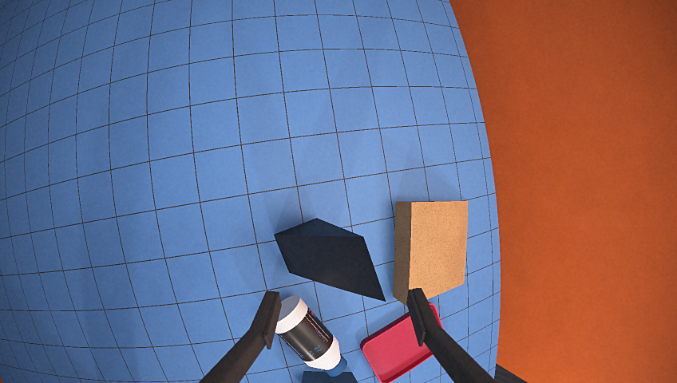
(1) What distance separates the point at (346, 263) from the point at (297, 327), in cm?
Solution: 12
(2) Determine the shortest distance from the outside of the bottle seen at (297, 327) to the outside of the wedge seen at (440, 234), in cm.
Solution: 9
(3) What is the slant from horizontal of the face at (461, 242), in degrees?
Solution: 19
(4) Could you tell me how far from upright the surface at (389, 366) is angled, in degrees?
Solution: 90
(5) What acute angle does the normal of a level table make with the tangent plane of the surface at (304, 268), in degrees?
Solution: 19
